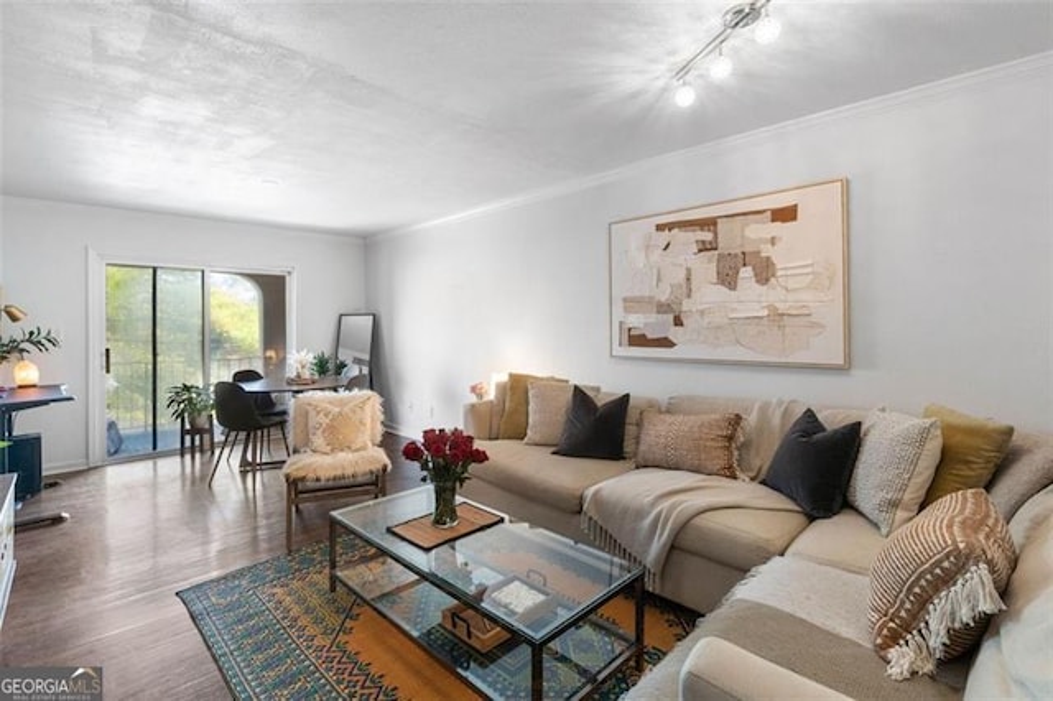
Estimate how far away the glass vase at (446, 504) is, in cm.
226.6
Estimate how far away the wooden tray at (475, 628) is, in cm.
184.0
